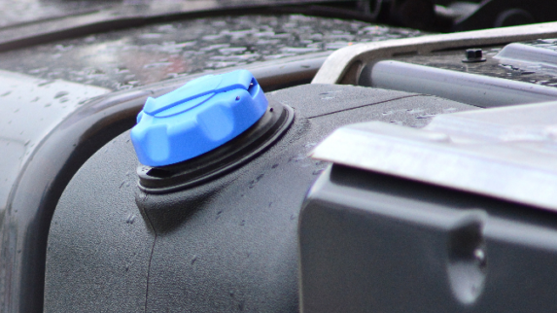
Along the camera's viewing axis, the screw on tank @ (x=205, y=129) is 88.4 cm out.
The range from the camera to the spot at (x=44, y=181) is 97.9 cm.
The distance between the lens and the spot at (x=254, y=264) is 86.7 cm.
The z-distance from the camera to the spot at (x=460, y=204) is 76.4 cm.
